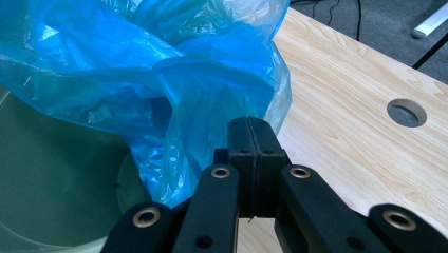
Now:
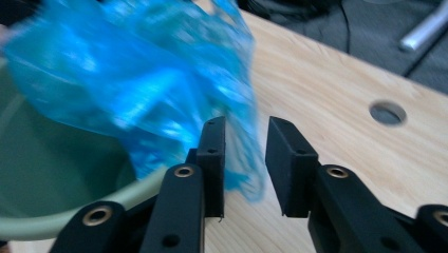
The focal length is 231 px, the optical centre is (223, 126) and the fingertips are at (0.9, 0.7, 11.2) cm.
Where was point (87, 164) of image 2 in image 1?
[82, 160]
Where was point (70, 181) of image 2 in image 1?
[64, 180]
